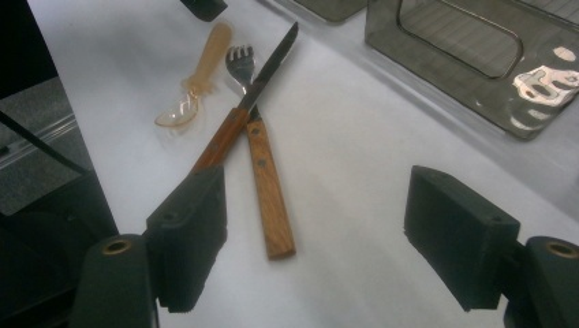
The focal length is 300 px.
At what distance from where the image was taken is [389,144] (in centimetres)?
20.4

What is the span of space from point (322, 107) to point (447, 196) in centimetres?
15.7

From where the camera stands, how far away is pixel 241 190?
197 millimetres

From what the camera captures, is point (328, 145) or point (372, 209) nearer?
point (372, 209)

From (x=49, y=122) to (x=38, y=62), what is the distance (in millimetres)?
219

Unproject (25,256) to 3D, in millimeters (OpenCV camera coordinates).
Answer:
(-191, 67, 214)

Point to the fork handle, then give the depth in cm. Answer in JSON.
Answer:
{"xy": [269, 192], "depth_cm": 18.2}

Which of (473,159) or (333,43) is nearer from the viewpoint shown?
(473,159)

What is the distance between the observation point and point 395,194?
0.184 meters

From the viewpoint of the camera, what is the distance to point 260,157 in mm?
196

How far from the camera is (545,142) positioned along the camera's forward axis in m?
0.191

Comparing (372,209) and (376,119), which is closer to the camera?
(372,209)

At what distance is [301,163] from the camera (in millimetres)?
203

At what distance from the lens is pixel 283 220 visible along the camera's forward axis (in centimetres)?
17.2

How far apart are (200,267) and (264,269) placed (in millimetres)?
98

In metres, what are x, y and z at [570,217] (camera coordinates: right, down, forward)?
(0.158, 0.030, 0.166)

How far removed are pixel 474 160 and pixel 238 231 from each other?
6.19 inches

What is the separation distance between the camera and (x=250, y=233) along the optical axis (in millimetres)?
181
